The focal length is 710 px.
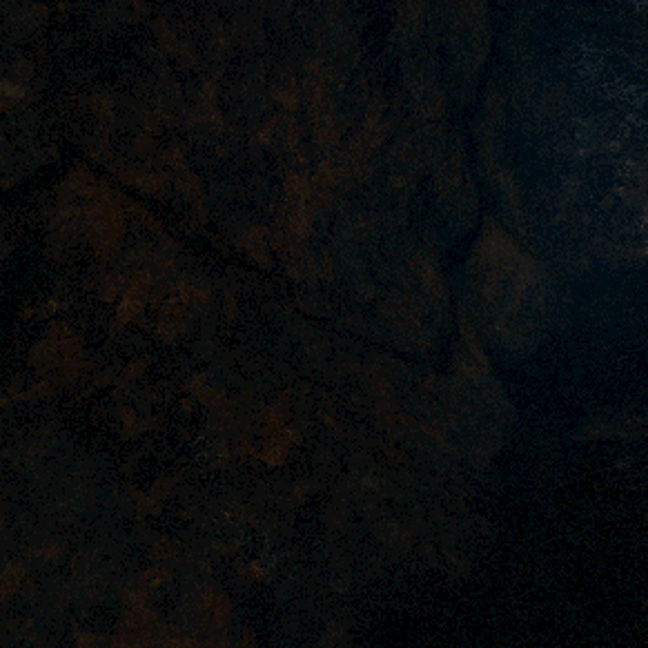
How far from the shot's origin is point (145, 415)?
11.4ft

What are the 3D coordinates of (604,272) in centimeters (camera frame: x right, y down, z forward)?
(270, -57, 739)

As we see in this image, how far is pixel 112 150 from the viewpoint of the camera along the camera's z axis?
3.52 meters

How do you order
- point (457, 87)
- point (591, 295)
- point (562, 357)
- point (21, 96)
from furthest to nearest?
1. point (591, 295)
2. point (457, 87)
3. point (562, 357)
4. point (21, 96)

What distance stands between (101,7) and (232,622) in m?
3.18

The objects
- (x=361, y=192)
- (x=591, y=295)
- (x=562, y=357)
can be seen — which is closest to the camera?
(x=361, y=192)

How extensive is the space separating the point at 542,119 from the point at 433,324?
3.07 meters

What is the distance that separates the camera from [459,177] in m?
6.10

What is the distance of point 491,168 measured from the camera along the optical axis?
6.51 m

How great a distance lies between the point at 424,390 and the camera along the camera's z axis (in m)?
4.76

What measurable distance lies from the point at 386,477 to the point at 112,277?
163 cm

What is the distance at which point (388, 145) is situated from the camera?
5.65 metres

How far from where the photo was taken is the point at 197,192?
404 cm

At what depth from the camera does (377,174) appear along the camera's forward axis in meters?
5.56

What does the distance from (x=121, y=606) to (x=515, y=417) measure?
9.73 ft

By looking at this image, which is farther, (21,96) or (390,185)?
(390,185)

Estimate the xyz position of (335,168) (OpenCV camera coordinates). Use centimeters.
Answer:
(7, -116, 514)

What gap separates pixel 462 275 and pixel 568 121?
2242 mm

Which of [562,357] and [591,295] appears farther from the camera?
[591,295]

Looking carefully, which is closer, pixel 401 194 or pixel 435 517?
pixel 435 517

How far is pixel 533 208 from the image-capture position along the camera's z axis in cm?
725

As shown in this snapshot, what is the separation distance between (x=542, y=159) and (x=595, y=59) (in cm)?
108

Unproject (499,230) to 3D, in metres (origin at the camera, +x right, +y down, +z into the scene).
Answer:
(1.53, -0.88, 6.51)
